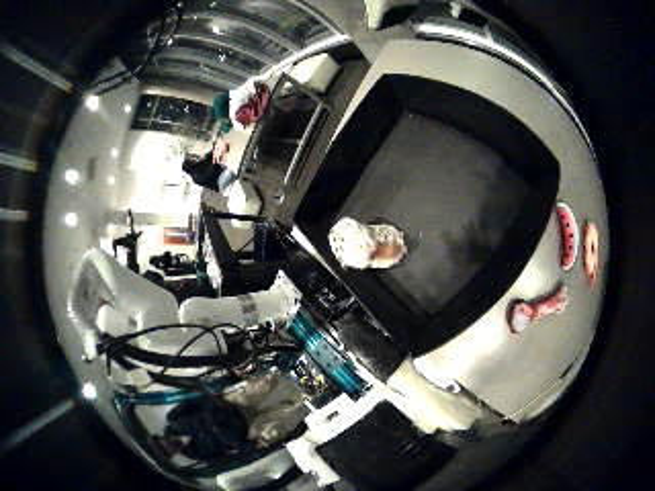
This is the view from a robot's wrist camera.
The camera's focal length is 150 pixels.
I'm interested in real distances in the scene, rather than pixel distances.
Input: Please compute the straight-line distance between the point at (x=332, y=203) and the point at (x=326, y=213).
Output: Estimated: 33 millimeters.
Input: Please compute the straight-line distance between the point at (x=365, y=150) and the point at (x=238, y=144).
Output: Estimated: 1419 millimeters.
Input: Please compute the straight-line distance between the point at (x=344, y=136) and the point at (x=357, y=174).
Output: Estimated: 118 millimeters.
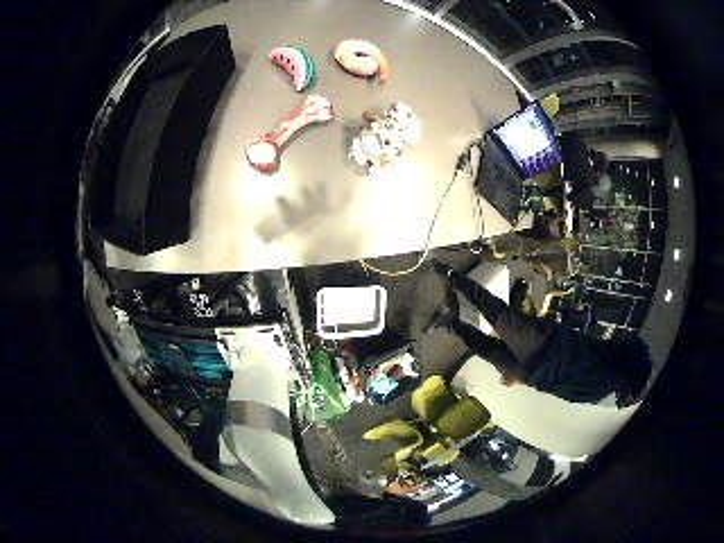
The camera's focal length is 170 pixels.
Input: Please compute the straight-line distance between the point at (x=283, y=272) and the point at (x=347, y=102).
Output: Estimated: 620 millimeters.
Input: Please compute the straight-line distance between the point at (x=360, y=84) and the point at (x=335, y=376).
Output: Estimated: 1518 millimeters.
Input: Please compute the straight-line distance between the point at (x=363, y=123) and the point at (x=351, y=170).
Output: Estimated: 117 millimeters.
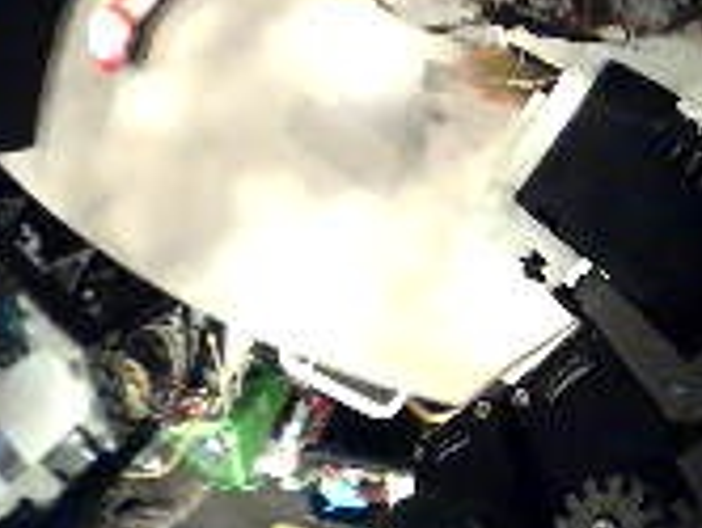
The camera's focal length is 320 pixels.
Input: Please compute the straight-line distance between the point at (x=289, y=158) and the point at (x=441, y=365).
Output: Estimated: 193 millimeters.
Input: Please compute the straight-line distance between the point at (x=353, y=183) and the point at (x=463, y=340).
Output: Estimated: 141 millimeters.
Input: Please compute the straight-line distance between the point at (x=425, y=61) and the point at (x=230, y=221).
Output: Estimated: 179 millimeters.
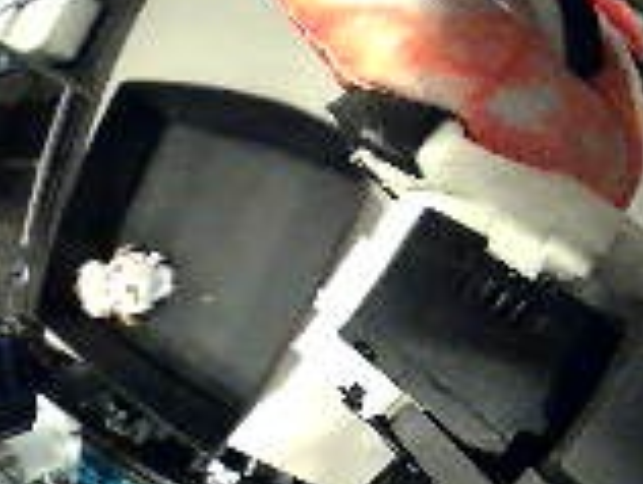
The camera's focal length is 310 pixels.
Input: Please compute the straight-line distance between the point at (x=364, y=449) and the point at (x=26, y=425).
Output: Estimated: 813 millimeters.
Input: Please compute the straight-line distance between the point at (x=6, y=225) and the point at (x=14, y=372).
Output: Estimated: 1128 millimeters.
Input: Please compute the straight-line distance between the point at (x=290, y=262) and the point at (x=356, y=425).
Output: Estimated: 261 millimeters.
